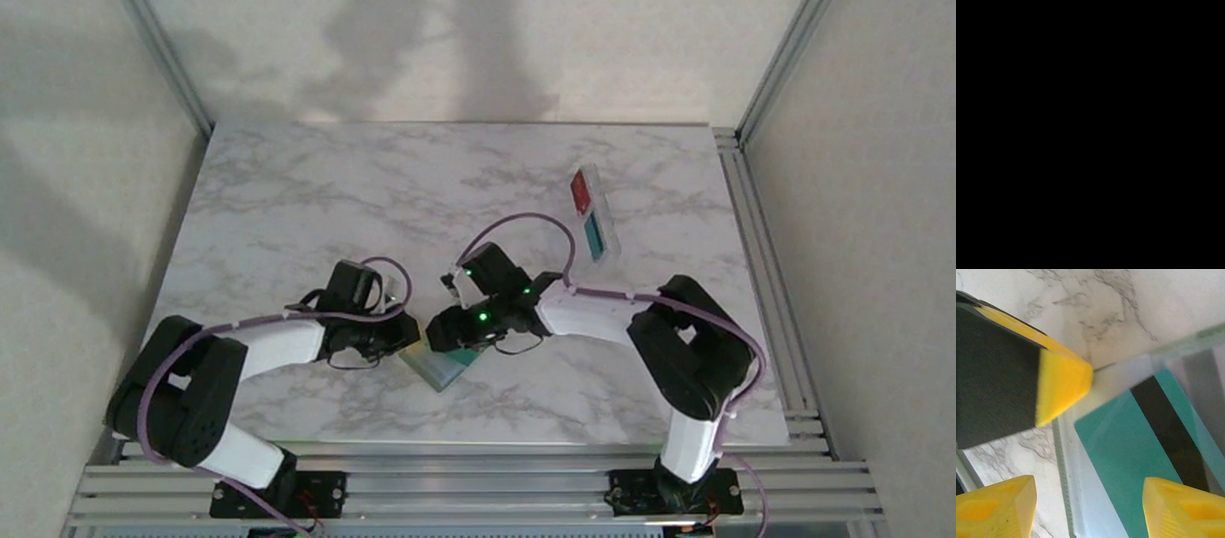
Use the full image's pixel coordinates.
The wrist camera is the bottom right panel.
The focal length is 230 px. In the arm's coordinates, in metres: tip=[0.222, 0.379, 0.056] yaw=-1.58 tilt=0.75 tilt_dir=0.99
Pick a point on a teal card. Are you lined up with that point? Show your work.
Teal card: at (1136, 450)
Where the gripper would land if lowered straight down: (1124, 468)
Gap right in the image ≈ 0.006 m
Gap up in the image ≈ 0.010 m
Image right, in the arm's axes = (cos(yaw), sin(yaw)) = (cos(-1.58), sin(-1.58)) = (-0.009, -1.000)
Image up, in the arm's axes = (-sin(yaw), cos(yaw)) = (1.000, -0.009)
Move = gap right * image right + gap up * image up = 0.006 * (-0.009, -1.000) + 0.010 * (1.000, -0.009) = (0.010, -0.006) m
New position = tip + move = (0.222, 0.379) + (0.010, -0.006) = (0.232, 0.373) m
Distance to move = sqrt(0.010^2 + (-0.006)^2) = 0.012 m
Lined up (within 0.02 m)? 0.012 < 0.02, so yes
